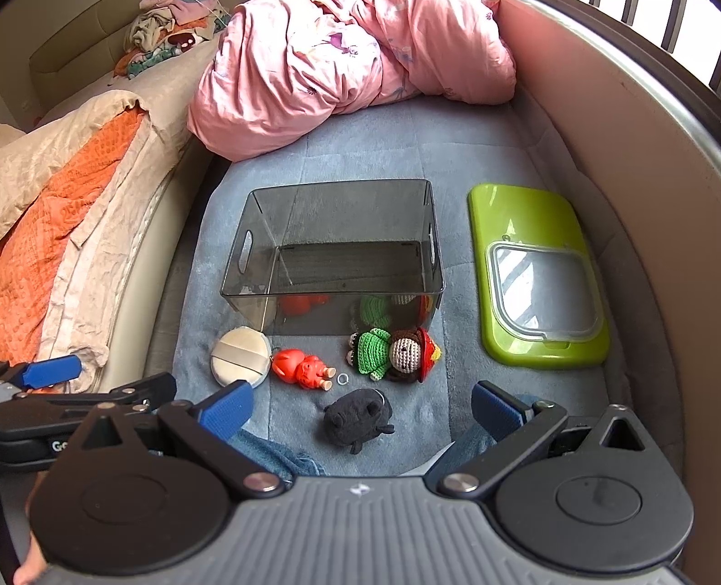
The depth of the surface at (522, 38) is 65.7 centimeters.
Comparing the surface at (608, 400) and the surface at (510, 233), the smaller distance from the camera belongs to the surface at (608, 400).
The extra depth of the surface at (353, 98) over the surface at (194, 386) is 25.2 centimeters.
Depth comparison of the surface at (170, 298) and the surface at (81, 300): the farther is the surface at (170, 298).
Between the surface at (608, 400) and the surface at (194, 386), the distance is 69.7 centimeters.
